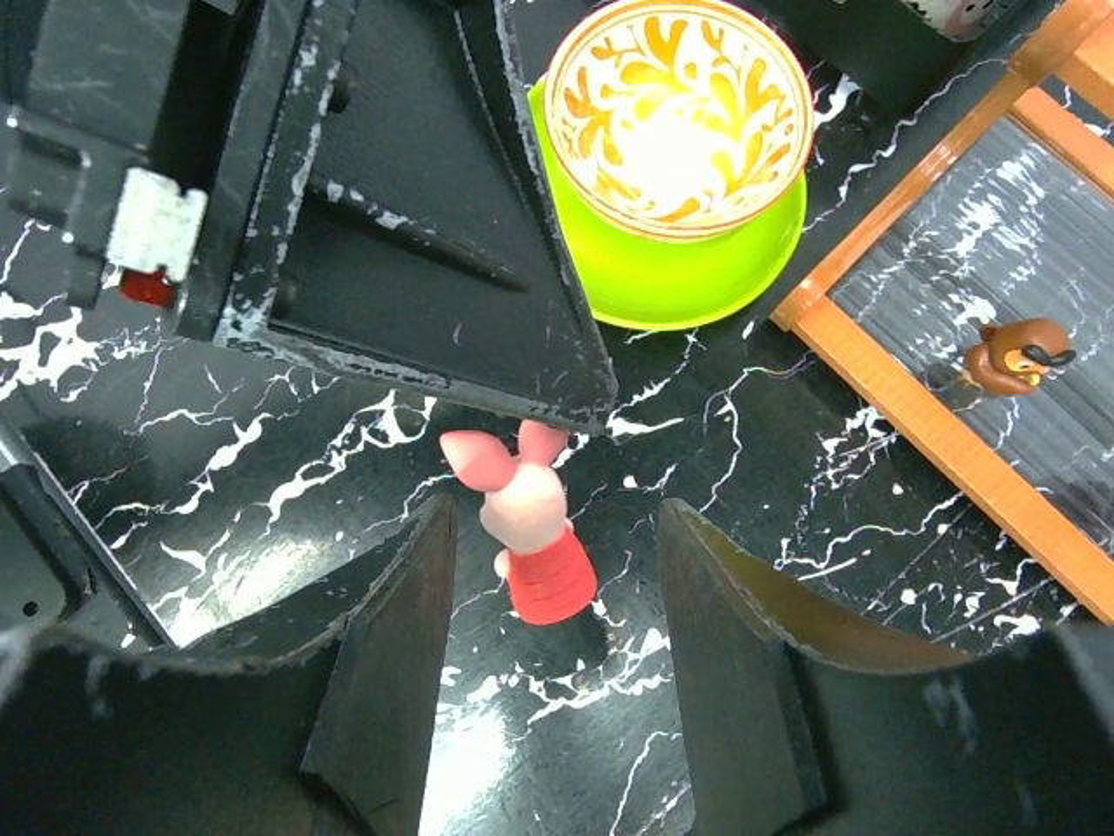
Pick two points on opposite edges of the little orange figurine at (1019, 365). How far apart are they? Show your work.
Real size ≈ 2.9 cm
Edges: (1019, 323), (1019, 394)
Size in the image = 394 − 323 = 71 px
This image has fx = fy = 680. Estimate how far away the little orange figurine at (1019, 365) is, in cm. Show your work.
Distance = focal length × real size / size in the image = 680 × 2.9 / 71 = 27.8 cm
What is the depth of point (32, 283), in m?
0.32
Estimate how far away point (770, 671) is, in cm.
7.0
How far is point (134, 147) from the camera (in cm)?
6.8
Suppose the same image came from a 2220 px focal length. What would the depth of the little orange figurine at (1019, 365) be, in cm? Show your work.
Distance = focal length × real size / size in the image = 2220 × 2.9 / 71 = 90.7 cm
